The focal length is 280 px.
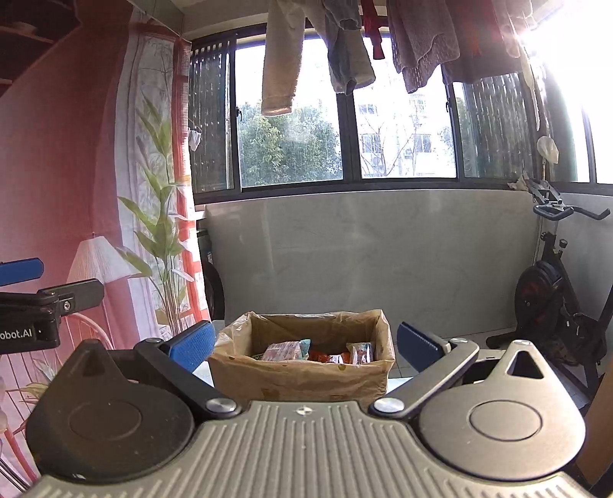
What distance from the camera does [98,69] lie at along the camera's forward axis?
487 mm

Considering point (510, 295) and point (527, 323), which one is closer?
point (527, 323)

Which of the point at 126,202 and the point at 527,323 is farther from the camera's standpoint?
the point at 527,323

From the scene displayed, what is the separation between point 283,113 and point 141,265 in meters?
0.986

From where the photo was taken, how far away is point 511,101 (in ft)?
5.008

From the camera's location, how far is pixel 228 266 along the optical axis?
174.2 cm

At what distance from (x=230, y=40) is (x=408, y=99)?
1325 mm

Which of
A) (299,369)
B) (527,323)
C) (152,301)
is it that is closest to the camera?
(299,369)

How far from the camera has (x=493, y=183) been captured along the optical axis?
5.197ft

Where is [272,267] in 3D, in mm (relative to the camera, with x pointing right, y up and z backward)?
(-185, -83, -1714)

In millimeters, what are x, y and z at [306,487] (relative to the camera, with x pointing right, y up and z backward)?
(0, -38, -35)

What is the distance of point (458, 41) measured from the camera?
0.828m

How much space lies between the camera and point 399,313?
1.696 meters

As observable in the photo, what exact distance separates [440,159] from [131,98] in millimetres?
1730

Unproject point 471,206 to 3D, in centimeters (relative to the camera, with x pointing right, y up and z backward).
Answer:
(103.4, 28.8, -153.8)

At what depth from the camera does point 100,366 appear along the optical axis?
0.205 feet

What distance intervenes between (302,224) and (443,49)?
1.211 m

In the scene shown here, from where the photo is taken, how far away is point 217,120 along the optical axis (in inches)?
69.47

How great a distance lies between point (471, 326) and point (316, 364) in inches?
68.10

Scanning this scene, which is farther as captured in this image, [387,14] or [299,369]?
[387,14]

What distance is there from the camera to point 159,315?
80.2 cm

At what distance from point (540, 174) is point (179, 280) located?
2316 millimetres

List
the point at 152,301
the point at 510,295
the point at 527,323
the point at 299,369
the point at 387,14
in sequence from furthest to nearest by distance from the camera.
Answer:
the point at 510,295 → the point at 527,323 → the point at 387,14 → the point at 152,301 → the point at 299,369
